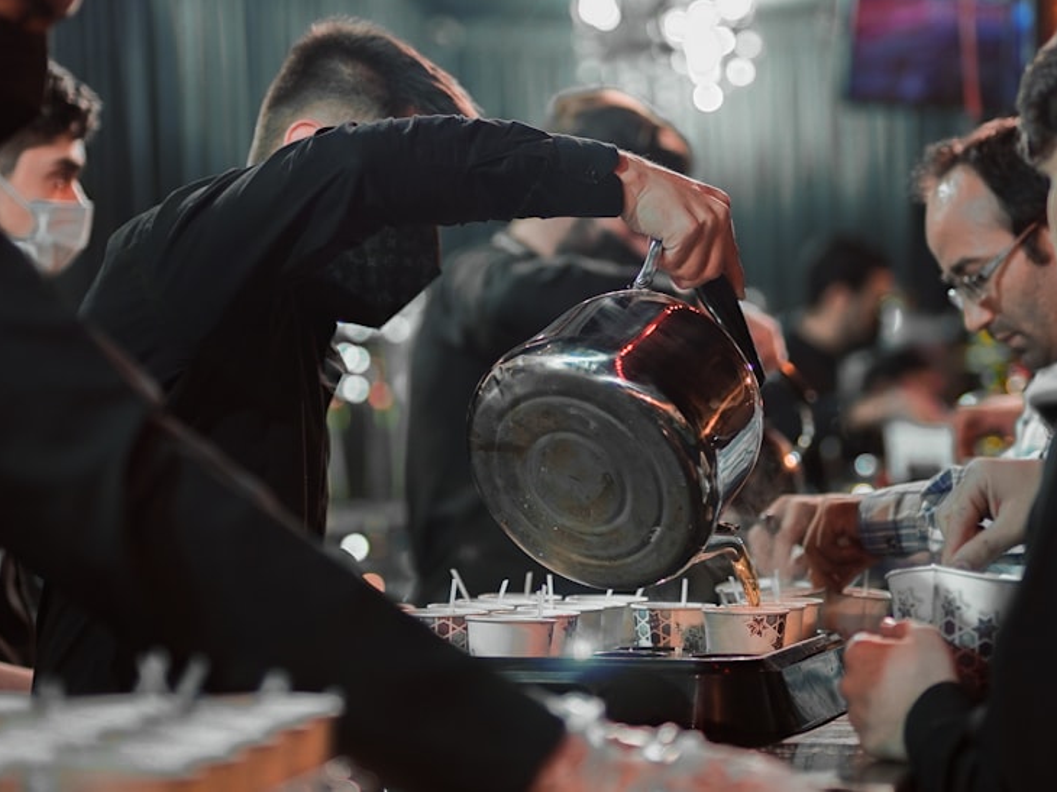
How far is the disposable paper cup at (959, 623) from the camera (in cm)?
166.6
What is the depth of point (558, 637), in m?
1.98
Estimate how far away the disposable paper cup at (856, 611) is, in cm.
232.2
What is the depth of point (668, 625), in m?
2.00
